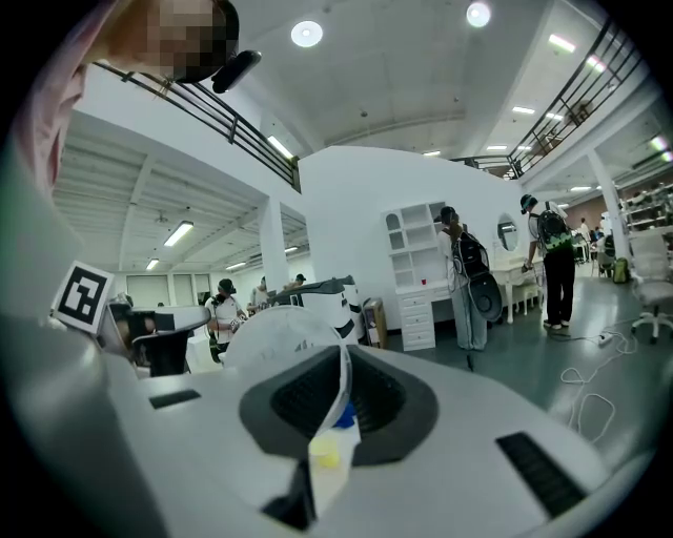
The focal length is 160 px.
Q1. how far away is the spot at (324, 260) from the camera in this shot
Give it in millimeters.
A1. Approximately 2608mm.

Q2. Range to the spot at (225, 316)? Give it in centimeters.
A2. The depth is 158.1cm.

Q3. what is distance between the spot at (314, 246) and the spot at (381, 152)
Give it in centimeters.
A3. approx 200.4cm

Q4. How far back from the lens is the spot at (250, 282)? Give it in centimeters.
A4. Estimated at 516.9cm.

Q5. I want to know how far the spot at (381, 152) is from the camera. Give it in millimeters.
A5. That's 2339mm.

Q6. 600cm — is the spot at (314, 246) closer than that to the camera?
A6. Yes.

